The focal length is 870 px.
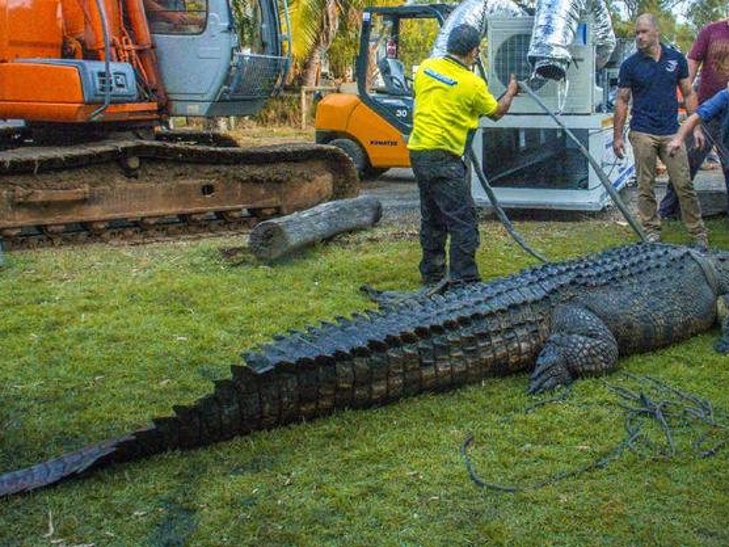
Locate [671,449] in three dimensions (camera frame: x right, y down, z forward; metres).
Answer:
(1.28, 0.73, 3.63)

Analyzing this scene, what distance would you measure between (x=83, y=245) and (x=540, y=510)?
6.14 m

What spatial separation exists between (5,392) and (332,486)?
6.68 ft

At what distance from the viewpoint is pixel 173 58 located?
8880 mm

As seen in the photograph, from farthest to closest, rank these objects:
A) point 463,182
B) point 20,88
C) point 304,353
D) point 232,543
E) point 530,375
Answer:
point 20,88, point 463,182, point 530,375, point 304,353, point 232,543

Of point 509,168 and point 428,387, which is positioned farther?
point 509,168

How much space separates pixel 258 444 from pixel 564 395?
5.01 feet

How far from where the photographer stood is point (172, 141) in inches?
406

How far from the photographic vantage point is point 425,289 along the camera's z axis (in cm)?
615

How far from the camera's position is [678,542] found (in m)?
2.93

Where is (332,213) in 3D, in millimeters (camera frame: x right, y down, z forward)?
(-300, -563, 8132)

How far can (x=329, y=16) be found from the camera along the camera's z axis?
2286 cm

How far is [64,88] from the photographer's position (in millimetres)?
7945

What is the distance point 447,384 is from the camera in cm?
430

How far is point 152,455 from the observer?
3.60 metres

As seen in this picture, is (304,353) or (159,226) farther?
(159,226)

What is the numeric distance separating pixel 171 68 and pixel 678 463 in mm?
6904

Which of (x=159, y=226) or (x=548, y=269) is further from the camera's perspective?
(x=159, y=226)

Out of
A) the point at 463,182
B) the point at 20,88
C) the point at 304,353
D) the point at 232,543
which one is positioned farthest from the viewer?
the point at 20,88

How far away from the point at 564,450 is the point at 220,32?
641cm

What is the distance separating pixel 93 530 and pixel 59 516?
0.55 ft

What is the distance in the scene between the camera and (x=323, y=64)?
979 inches

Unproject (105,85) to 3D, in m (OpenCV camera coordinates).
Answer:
(-2.40, -1.74, 8.07)
